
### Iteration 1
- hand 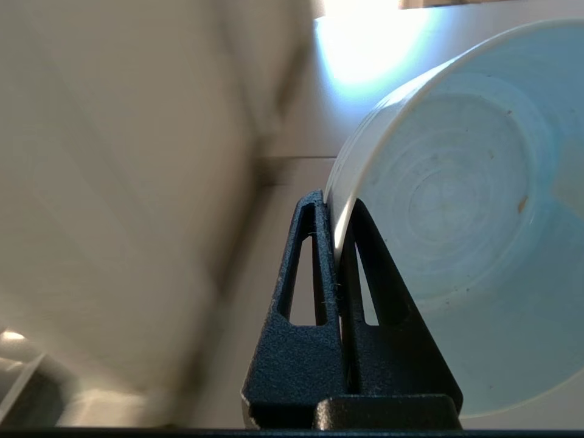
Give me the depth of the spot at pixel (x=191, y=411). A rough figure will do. 25 centimeters
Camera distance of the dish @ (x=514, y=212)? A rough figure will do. 18 centimeters
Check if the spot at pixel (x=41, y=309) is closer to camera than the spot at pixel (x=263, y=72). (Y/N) Y

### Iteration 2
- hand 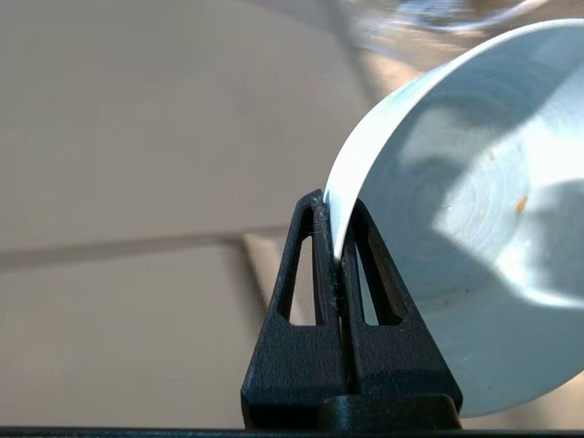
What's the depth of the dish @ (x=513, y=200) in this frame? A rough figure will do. 19 centimeters
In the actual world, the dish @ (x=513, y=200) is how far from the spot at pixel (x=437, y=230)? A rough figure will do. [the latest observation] 4 centimeters
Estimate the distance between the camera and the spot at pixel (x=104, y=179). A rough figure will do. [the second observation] 25 centimeters

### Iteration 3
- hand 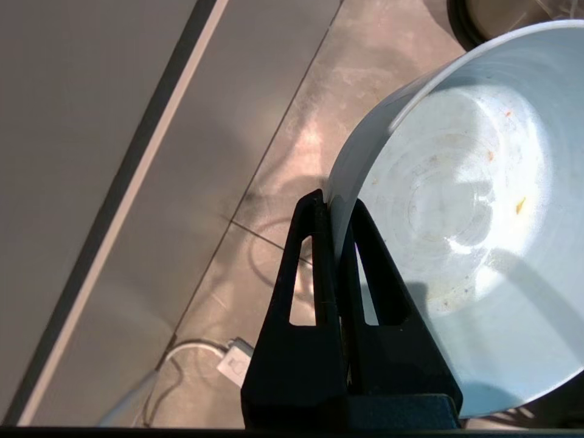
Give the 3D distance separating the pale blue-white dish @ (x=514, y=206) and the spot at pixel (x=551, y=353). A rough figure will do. 7 centimeters
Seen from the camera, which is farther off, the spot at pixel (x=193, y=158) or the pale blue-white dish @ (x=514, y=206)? the spot at pixel (x=193, y=158)
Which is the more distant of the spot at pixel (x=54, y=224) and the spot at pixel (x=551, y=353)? the spot at pixel (x=54, y=224)
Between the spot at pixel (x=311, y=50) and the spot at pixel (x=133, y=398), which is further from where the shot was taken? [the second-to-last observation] the spot at pixel (x=311, y=50)
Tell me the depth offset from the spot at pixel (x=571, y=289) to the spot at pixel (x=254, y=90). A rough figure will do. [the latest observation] 22 centimeters
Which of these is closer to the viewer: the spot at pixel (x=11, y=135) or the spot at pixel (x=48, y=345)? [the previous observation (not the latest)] the spot at pixel (x=48, y=345)
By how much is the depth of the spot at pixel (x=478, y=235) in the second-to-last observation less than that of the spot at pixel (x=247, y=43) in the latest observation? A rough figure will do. 12 centimeters
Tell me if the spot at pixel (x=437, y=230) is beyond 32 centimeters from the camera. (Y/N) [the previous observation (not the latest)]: N
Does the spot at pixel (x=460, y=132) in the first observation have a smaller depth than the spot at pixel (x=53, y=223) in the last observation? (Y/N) Y
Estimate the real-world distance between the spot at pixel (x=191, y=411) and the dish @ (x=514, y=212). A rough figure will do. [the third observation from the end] 22 centimeters
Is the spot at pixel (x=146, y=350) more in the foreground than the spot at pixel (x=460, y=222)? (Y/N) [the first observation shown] N
